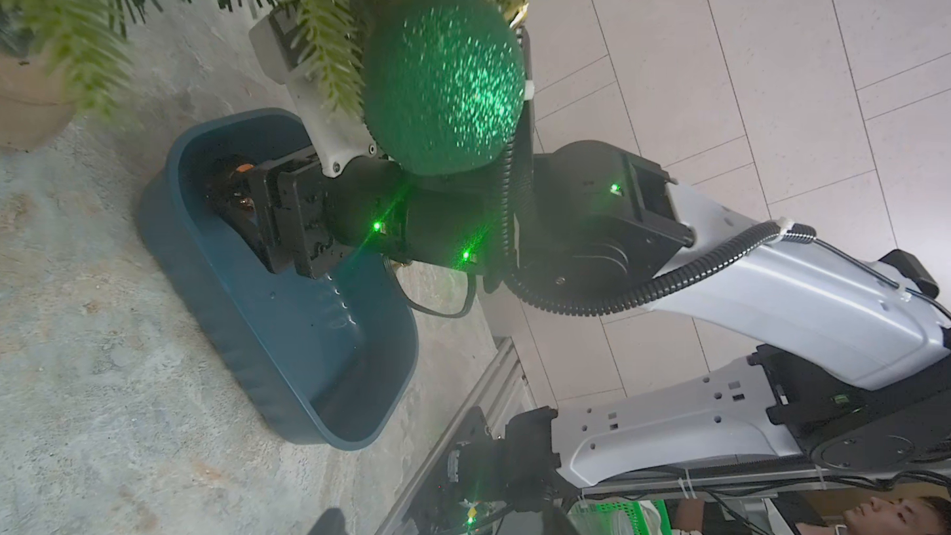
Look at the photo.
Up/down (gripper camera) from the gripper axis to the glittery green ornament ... Up
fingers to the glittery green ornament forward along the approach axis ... 9.8 centimetres
